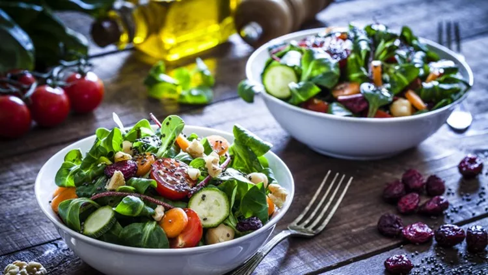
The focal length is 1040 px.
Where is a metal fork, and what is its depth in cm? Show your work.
Location: (462, 111)
Opposite edges: (447, 21), (462, 130)
Apparent size = √((462 - 447)² + (130 - 21)²) = 110 px
Real size ≈ 9.2 cm
Depth = focal length × real size / apparent size = 1040 × 9.2 / 110 = 87.0 cm
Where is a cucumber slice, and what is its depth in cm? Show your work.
Location: (210, 206)
Opposite edges: (195, 193), (224, 219)
Apparent size = √((224 - 195)² + (219 - 193)²) = 39 px
Real size ≈ 2.3 cm
Depth = focal length × real size / apparent size = 1040 × 2.3 / 39 = 61.3 cm
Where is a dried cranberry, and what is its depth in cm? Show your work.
Location: (122, 168)
Opposite edges: (105, 169), (136, 167)
Apparent size = √((136 - 105)² + (169 - 167)²) = 31 px
Real size ≈ 1.9 cm
Depth = focal length × real size / apparent size = 1040 × 1.9 / 31 = 63.7 cm
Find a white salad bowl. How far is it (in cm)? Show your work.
Location: (353, 128)
Opposite edges: (267, 106), (439, 126)
Apparent size = √((439 - 267)² + (126 - 106)²) = 173 px
Real size ≈ 12.7 cm
Depth = focal length × real size / apparent size = 1040 × 12.7 / 173 = 76.3 cm
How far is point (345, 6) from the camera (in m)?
1.12
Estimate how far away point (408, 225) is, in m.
0.70
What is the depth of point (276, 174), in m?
0.69
